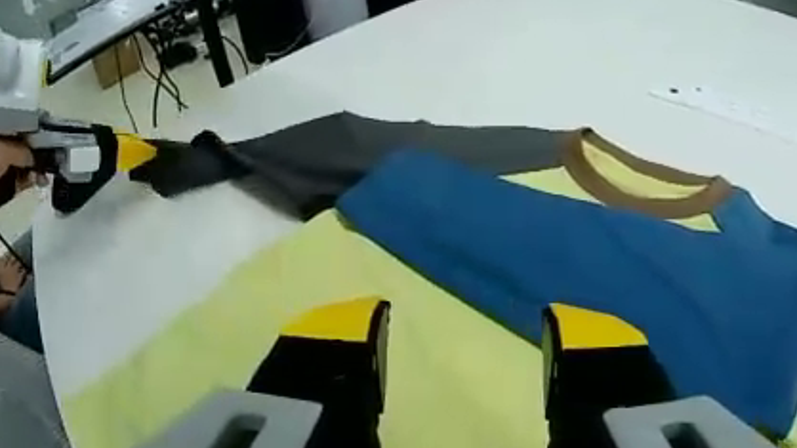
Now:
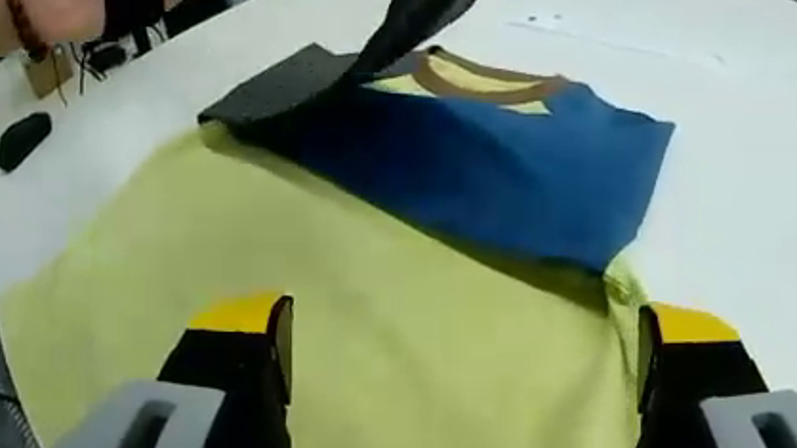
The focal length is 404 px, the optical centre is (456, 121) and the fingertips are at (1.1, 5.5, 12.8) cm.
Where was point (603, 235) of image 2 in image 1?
[782, 392]
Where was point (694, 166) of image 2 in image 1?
out of view
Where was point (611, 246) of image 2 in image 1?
[789, 405]
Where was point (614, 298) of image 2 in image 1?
out of view
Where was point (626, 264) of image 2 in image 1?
out of view
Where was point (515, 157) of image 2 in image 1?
[696, 297]
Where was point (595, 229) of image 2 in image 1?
[777, 388]
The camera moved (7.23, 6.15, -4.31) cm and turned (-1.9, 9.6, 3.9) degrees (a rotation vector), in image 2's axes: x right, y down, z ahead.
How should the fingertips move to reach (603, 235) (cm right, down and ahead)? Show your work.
In image 1: (782, 392)
Lens distortion: too large to triangulate
Estimated depth ~ 18.6 cm
Right of the camera ~ 7.3 cm
Down from the camera ~ 5.6 cm
From the fingertips = (right, down, depth) - fingertips = (7.3, 5.6, 18.6) - (1.1, 5.5, 12.8) = (6.2, 0.1, 5.8) cm
Would closing now pinch that exact spot? no
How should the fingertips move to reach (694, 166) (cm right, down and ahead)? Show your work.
In image 1: out of view, so can't triangulate
Estimated depth ~ 24.7 cm
Right of the camera ~ 16.7 cm
Down from the camera ~ 3.1 cm
From the fingertips = (right, down, depth) - fingertips = (16.7, 3.1, 24.7) - (1.1, 5.5, 12.8) = (15.6, -2.4, 11.9) cm
Would closing now pinch that exact spot? no
